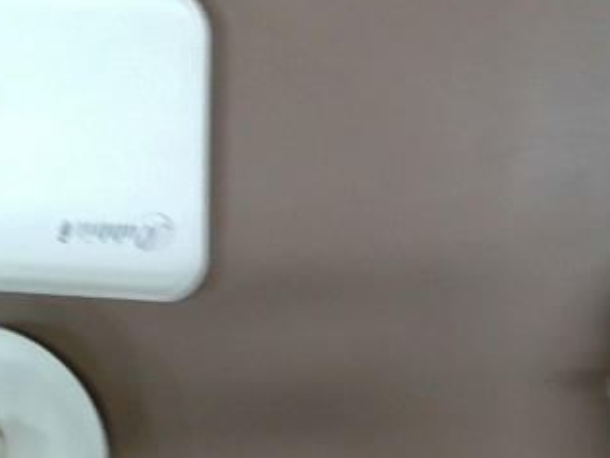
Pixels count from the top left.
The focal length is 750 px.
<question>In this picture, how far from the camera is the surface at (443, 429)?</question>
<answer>20.9 in.</answer>
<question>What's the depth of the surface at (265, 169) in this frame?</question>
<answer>21.7 in.</answer>
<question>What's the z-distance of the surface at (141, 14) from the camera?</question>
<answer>22.2 in.</answer>
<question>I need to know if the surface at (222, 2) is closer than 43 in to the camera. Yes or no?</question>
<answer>Yes.</answer>
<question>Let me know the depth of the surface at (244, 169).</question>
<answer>21.9 in.</answer>
